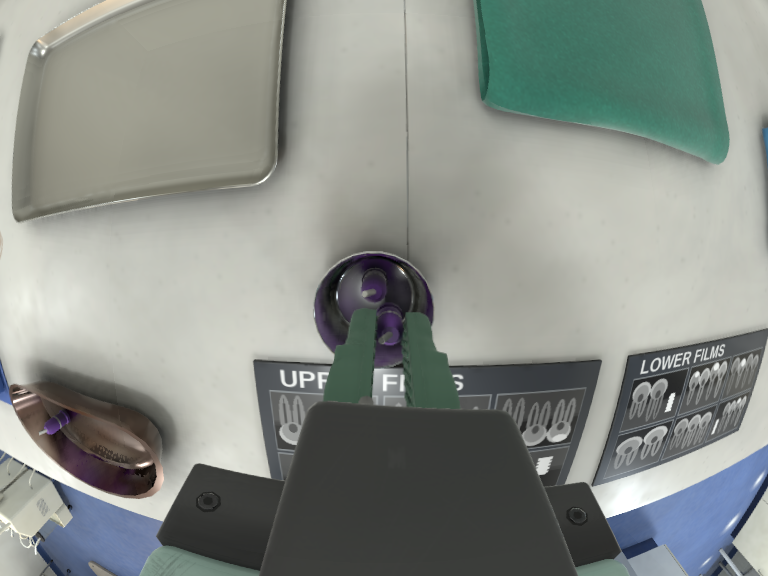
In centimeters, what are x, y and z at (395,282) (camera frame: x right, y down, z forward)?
(0.7, -0.3, 20.3)

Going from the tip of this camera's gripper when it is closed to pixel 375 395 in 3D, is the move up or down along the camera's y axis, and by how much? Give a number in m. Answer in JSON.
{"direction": "down", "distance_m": 0.050}

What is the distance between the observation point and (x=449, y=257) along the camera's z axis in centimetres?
20.1

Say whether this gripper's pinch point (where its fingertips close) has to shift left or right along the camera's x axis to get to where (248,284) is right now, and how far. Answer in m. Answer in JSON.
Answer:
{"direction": "left", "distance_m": 0.086}

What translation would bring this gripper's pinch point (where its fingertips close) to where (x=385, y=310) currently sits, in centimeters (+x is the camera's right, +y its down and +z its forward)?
(-0.2, -0.7, 0.6)

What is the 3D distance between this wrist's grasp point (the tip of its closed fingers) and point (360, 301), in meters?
0.042

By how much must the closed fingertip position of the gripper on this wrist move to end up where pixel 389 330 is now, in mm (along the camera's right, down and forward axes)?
(0, 1, -12)

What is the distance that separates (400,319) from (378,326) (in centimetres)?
1.3

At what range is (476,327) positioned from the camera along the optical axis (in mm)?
210

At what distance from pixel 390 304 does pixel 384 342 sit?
36 mm

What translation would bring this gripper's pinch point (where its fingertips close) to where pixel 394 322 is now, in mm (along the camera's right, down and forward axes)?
(2, -3, -10)

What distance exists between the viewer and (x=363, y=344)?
5.10 inches

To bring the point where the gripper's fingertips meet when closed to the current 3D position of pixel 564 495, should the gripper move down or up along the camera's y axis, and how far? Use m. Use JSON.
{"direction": "down", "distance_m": 0.022}

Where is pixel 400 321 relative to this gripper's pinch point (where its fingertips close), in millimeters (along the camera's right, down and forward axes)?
(5, -3, -5)

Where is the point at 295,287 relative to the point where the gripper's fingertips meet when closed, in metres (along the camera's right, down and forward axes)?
(-0.055, -0.019, 0.036)

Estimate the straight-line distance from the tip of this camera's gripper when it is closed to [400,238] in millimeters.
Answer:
56

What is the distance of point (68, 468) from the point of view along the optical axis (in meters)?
0.206

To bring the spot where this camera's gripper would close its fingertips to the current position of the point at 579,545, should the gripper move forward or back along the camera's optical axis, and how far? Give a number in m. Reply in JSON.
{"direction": "back", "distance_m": 0.125}

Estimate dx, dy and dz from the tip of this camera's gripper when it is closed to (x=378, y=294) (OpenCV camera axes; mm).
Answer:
(-5, -15, 3)
